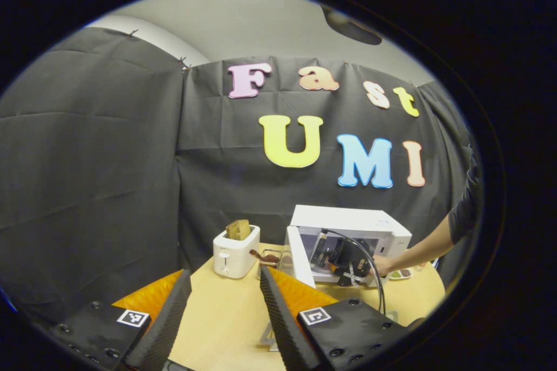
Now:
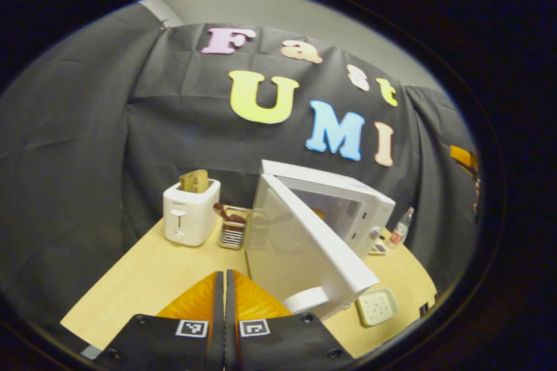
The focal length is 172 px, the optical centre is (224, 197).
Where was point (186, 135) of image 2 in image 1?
[230, 184]
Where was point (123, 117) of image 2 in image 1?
[173, 168]
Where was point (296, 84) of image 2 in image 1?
[320, 121]
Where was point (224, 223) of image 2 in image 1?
[260, 262]
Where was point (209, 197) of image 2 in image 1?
[249, 242]
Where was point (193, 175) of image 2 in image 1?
[236, 224]
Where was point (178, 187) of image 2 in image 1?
[224, 235]
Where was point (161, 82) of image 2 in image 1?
[201, 134]
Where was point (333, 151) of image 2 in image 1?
[365, 183]
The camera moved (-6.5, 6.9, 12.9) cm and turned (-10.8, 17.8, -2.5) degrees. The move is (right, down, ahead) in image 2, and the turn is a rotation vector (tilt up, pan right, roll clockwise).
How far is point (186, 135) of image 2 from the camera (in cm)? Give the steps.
In image 1: (230, 184)
Lens distortion: too large to triangulate
Depth ≈ 75.3 cm
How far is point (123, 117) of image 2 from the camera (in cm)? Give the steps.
In image 1: (173, 168)
Lens distortion: too large to triangulate
Depth ≈ 64.7 cm
